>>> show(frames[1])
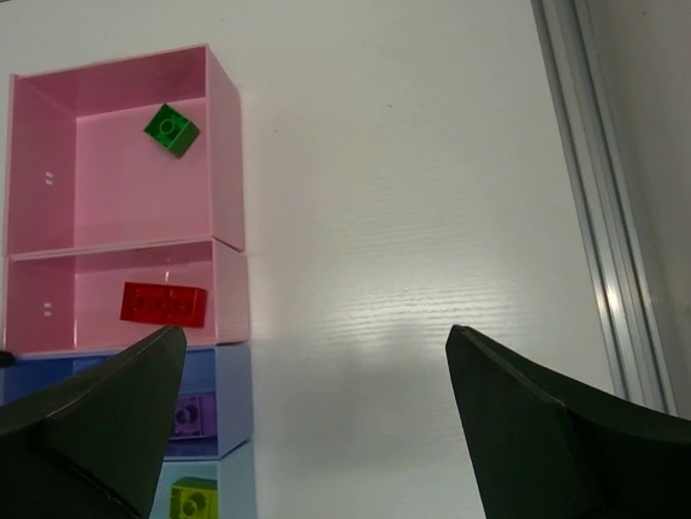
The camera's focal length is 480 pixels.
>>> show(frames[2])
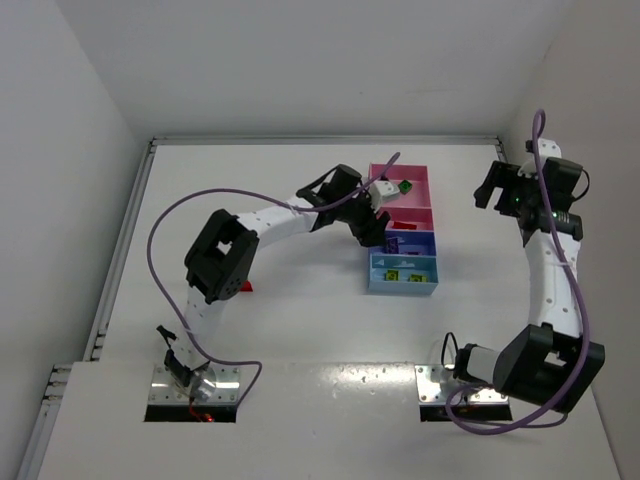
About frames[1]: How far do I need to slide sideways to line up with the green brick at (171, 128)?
left 12.7 cm
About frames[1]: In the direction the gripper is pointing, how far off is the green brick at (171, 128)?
roughly 28.1 cm
